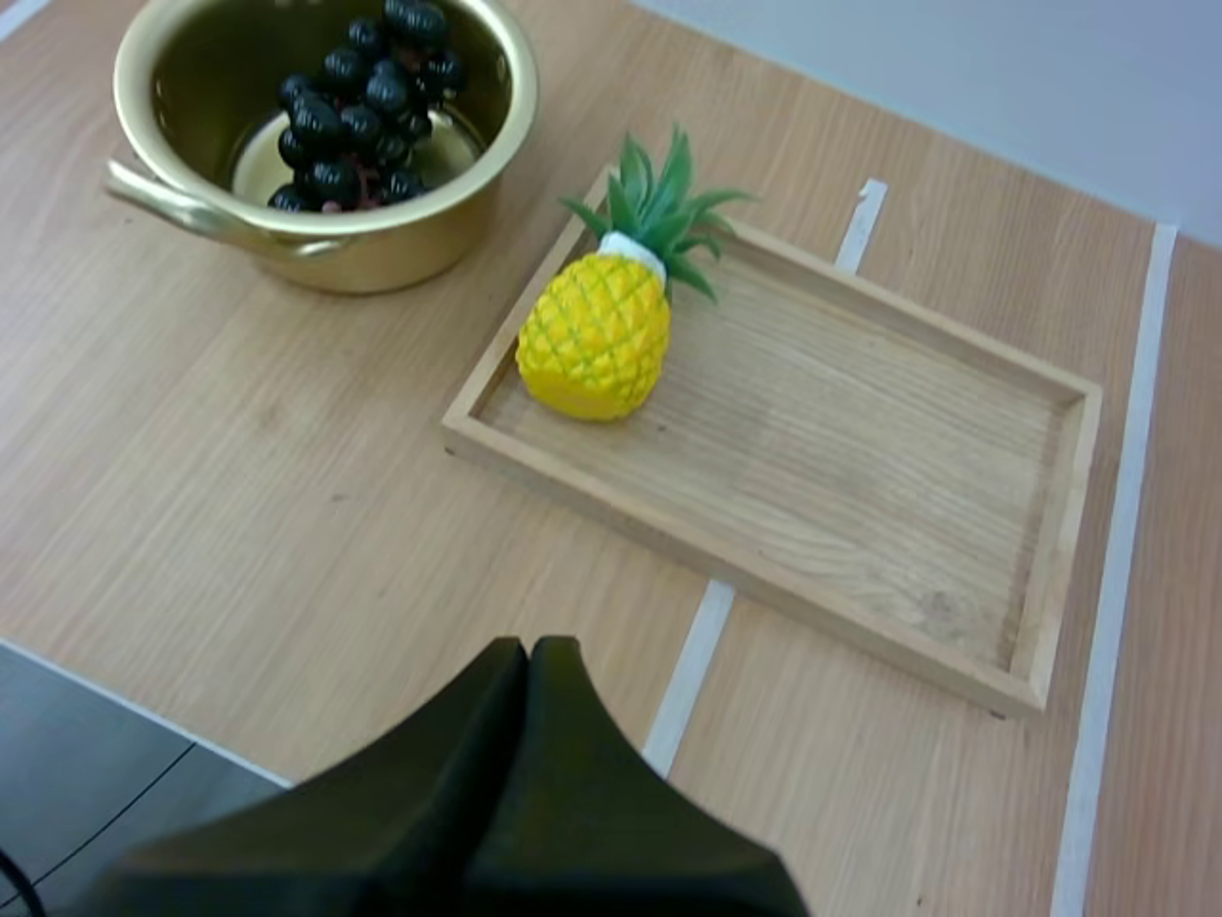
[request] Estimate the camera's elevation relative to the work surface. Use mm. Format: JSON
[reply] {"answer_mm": 302}
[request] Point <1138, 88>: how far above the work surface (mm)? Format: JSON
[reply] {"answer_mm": 62}
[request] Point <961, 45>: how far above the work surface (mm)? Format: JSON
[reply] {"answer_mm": 50}
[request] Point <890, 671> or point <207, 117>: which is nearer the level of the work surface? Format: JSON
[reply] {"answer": "point <890, 671>"}
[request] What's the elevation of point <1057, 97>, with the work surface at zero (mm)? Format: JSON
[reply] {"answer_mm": 43}
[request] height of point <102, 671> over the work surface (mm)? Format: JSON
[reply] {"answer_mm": 0}
